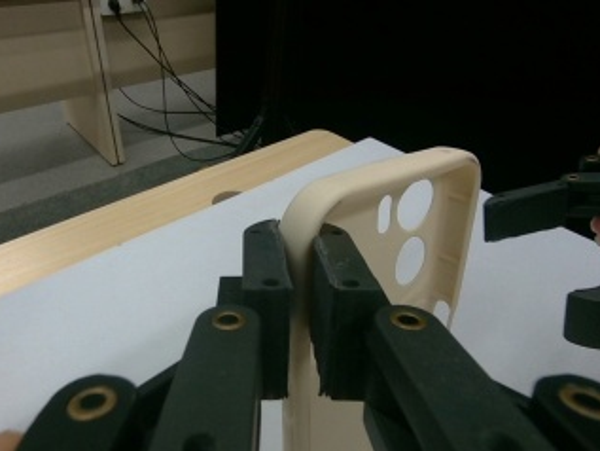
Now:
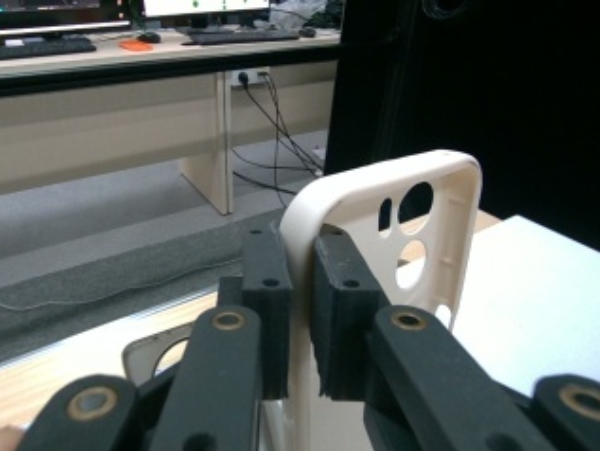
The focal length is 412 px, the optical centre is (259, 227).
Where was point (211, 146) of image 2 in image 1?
[88, 88]
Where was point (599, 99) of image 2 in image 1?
[465, 20]
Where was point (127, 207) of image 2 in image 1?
[1, 163]
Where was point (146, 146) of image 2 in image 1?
[4, 89]
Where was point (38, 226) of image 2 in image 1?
out of view
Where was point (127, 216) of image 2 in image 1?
[1, 174]
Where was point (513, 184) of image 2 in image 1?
[394, 115]
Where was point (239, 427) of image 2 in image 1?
on the gripper
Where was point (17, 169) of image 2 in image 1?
out of view
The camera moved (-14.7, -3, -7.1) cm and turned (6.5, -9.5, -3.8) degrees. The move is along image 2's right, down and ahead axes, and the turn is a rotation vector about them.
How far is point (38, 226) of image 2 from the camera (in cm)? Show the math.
Same point in image 1: out of view, so can't triangulate
Estimated depth ≈ 186.9 cm
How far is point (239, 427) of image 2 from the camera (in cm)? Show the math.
Same point in image 1: it moves with the camera, so can't triangulate
Estimated depth ≈ 4.9 cm
